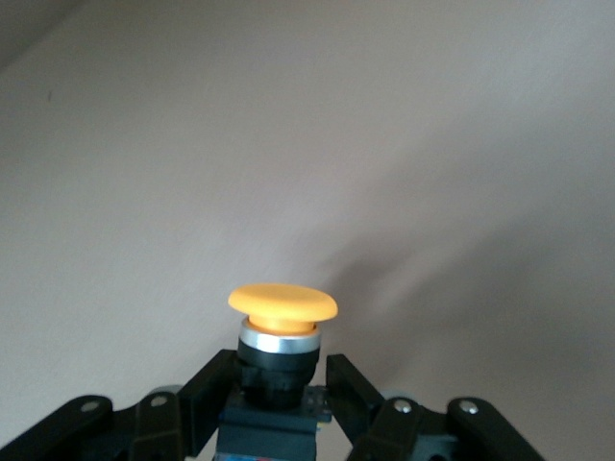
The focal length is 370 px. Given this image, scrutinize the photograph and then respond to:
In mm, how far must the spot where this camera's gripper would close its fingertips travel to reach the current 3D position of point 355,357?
58

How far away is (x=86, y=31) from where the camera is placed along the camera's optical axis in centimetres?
23.3

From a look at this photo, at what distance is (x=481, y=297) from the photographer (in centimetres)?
20.0

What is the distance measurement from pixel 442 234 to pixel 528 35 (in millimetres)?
119

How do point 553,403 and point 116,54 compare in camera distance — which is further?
point 116,54

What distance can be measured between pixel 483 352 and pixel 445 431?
11.6cm

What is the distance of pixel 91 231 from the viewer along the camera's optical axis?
230 millimetres

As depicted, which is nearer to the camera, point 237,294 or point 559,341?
point 237,294

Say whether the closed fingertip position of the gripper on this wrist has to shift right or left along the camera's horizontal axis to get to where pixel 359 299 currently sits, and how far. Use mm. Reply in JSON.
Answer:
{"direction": "right", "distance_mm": 39}

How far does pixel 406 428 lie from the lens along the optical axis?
0.329ft

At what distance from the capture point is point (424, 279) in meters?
0.205

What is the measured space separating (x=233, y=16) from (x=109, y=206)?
138 millimetres

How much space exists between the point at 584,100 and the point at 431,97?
79 mm

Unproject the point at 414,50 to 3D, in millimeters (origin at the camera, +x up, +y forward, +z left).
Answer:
(103, 209, -59)

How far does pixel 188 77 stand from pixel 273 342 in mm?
177

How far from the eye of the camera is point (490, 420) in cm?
9.6

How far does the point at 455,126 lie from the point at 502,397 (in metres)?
0.149

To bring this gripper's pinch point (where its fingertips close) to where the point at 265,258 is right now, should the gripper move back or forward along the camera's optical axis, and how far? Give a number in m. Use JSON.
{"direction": "forward", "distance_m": 0.053}

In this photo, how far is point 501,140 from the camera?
201 mm

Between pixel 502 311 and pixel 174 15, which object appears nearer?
pixel 502 311

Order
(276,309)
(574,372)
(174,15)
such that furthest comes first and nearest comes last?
(174,15)
(574,372)
(276,309)

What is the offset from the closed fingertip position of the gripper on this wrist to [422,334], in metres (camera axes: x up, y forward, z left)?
(0.003, 0.040, -0.073)

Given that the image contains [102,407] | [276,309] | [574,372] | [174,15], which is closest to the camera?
[102,407]

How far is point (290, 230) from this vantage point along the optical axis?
215mm

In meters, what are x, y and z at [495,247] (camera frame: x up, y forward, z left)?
(-0.008, 0.200, -0.100)

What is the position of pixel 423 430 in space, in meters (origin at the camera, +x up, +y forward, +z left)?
(-0.054, 0.100, -0.031)

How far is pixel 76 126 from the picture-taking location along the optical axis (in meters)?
0.232
